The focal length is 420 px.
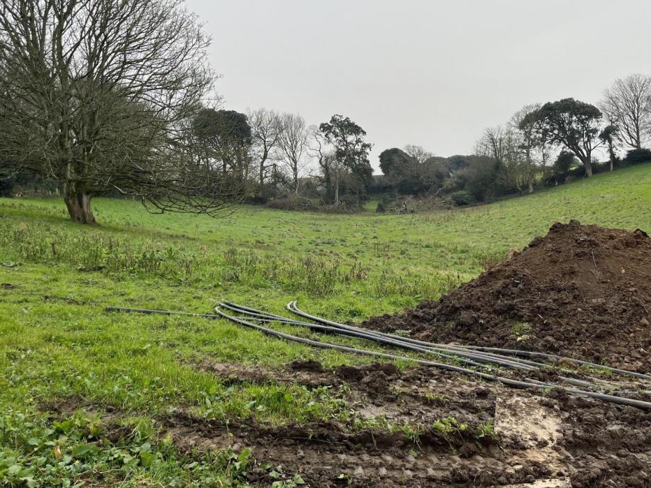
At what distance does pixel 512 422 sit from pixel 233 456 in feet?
7.61

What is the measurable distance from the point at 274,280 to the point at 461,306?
15.5 ft

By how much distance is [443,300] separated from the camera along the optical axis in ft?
24.1

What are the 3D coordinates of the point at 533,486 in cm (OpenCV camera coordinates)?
(135, 157, 274)

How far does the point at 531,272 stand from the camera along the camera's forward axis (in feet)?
23.5

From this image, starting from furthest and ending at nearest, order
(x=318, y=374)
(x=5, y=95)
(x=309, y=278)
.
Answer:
(x=5, y=95), (x=309, y=278), (x=318, y=374)

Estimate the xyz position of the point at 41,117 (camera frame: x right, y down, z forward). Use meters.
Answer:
(-9.83, -4.38, 14.63)

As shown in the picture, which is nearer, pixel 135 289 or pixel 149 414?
pixel 149 414

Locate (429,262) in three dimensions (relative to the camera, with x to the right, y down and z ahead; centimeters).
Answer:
(403, 70, 1629)

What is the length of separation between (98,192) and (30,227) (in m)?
4.37

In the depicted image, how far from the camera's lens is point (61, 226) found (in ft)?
48.7

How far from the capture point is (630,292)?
610 cm

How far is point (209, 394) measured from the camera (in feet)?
12.3

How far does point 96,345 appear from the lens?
4942mm

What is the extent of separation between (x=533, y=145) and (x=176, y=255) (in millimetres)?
48467

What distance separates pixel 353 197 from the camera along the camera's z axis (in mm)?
52869

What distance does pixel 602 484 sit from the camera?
2.74 metres

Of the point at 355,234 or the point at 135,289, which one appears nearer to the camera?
the point at 135,289

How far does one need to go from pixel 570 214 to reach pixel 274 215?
77.5 ft

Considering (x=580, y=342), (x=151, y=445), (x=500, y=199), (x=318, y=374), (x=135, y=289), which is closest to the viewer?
(x=151, y=445)

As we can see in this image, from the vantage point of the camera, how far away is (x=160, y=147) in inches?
645

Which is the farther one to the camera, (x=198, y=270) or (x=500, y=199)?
(x=500, y=199)

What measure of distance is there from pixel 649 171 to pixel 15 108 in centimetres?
4958
